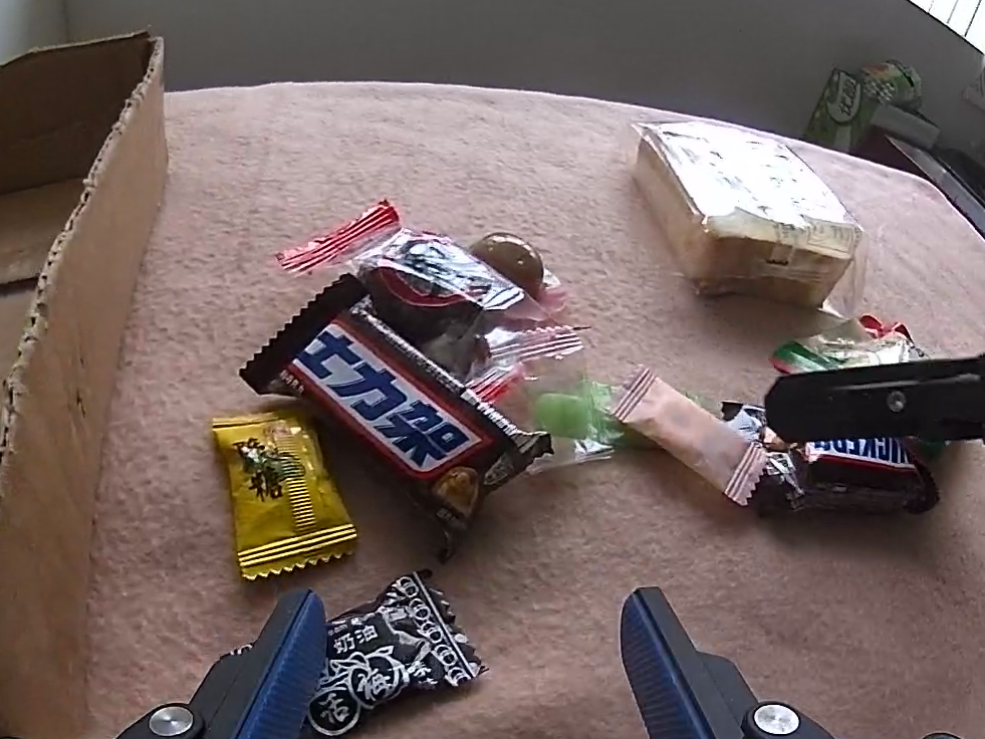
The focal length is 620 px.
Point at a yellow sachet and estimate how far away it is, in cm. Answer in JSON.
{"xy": [292, 522], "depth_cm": 13.4}
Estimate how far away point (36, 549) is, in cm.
8.4
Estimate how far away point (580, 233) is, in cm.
24.1
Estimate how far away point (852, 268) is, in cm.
27.9
